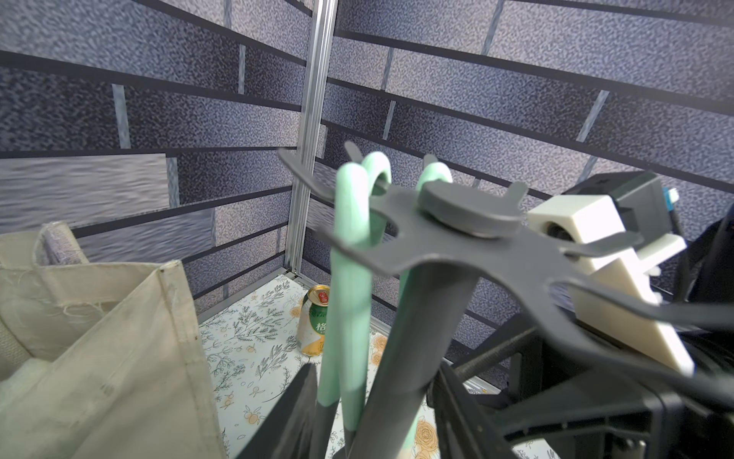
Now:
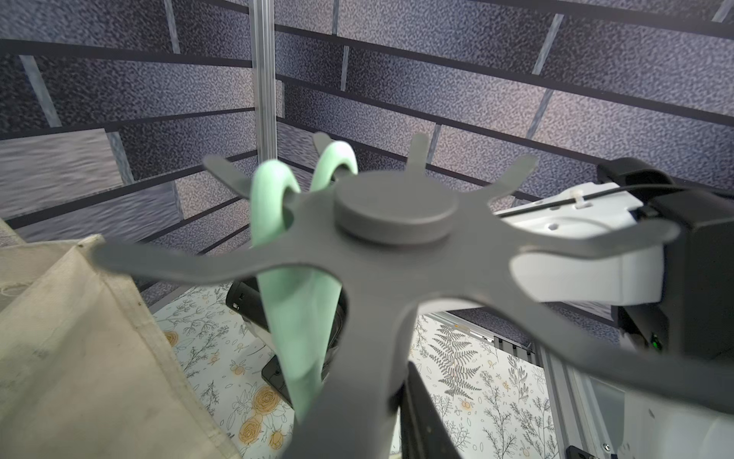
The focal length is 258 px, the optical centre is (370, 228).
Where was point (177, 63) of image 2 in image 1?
[239, 102]
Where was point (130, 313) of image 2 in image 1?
[185, 347]
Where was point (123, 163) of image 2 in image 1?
[173, 187]
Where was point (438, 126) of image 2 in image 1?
[477, 180]
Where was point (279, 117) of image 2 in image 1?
[318, 158]
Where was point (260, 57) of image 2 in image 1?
[310, 103]
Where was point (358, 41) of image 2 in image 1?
[405, 98]
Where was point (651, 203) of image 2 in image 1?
moved
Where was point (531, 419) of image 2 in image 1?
out of view
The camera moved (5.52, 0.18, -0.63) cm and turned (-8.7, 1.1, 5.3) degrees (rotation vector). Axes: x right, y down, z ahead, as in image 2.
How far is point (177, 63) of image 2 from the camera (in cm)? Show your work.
Match in image 1: (239, 102)
Lens distortion: small, but non-square pixels can throw off triangulation
Depth ≈ 42.0 cm
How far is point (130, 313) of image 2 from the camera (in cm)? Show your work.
Match in image 1: (185, 347)
Lens distortion: small
With the camera's turn undone = (185, 347) rotated by (8.7, -1.1, -5.3) degrees = (198, 319)
Parallax in x = 198 - 130 = 68 px
Pixels from centre = 198 - 370 = -172 px
Depth = (focal length × move right - pixels from centre × move ahead) / parallax = (258 × 5.52 - (-172) × (-0.63)) / 68 = (1424.16 - 108.36) / 68 = 1315.8 / 68 = 19.3 cm
